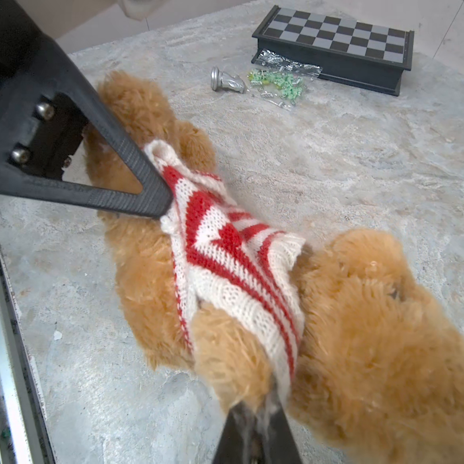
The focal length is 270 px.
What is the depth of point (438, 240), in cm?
29.1
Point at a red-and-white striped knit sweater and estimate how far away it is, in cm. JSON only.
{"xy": [235, 257], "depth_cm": 10.6}
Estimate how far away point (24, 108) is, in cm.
11.2
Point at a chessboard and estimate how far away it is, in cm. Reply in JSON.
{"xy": [363, 53], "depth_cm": 41.6}
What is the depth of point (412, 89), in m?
0.436
